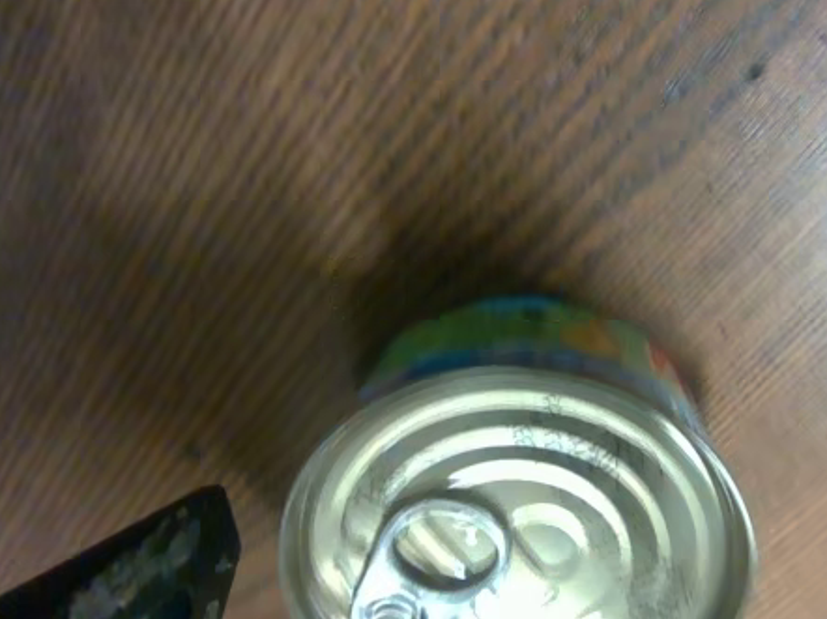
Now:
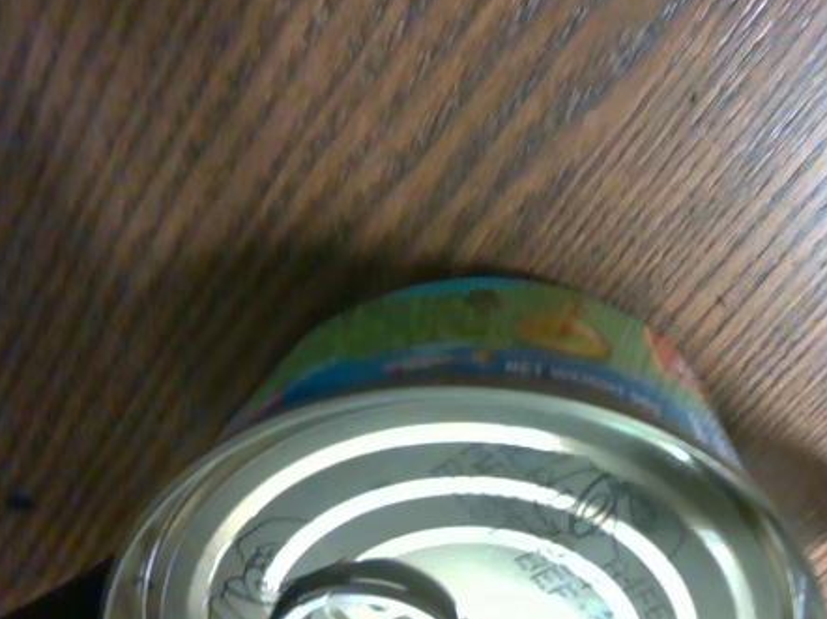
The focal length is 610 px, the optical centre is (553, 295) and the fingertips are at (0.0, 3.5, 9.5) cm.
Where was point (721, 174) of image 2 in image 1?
[725, 240]
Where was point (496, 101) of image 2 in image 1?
[572, 185]
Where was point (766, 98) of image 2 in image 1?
[760, 191]
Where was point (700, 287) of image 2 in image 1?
[706, 316]
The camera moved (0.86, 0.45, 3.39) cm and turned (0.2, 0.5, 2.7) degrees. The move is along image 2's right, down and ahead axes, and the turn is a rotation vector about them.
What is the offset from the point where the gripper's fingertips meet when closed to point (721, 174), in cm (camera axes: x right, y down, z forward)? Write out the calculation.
Match in image 1: (725, 240)
Lens distortion: small
Corrected for the turn = (725, 240) rotated by (-0.2, -0.5, -2.7) degrees = (716, 234)
Shift in y = 234 − 174 = 60 px
Pixels from centre = 234 − 295 = -61 px
Depth = (focal length × move down − pixels from centre × move ahead) ÷ shift = (610 × 0.45 − (-61) × 3.39) ÷ 60 = (274.5 − (-206.79)) ÷ 60 = 481.29 ÷ 60 = 8.0 cm
Right of the camera = (x − centre x) × depth ÷ focal length = (721 − 553) × 8.0 ÷ 610 = 2.2 cm
Down from the camera = (y − centre y) × depth ÷ focal length = (174 − 295) × 8.0 ÷ 610 = -1.6 cm
From the fingertips = (right, down, depth) − fingertips = (2.2, -1.6, 8.0) − (0.0, 3.5, 9.5) = (2.2, -5.1, -1.5) cm
Between the fingers? no
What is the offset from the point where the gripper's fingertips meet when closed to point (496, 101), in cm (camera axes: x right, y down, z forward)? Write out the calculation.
Match in image 1: (572, 185)
Lens distortion: small
Corrected for the turn = (572, 185) rotated by (-0.2, -0.5, -2.7) degrees = (562, 187)
Shift in y = 187 − 101 = 86 px
Pixels from centre = 187 − 295 = -108 px
Depth = (focal length × move down − pixels from centre × move ahead) ÷ shift = (610 × 0.45 − (-108) × 3.39) ÷ 86 = (274.5 − (-366.12)) ÷ 86 = 640.62 ÷ 86 = 7.4 cm
Right of the camera = (x − centre x) × depth ÷ focal length = (496 − 553) × 7.4 ÷ 610 = -0.7 cm
Down from the camera = (y − centre y) × depth ÷ focal length = (101 − 295) × 7.4 ÷ 610 = -2.4 cm
From the fingertips = (right, down, depth) − fingertips = (-0.7, -2.4, 7.4) − (0.0, 3.5, 9.5) = (-0.7, -5.9, -2.1) cm
Between the fingers? no
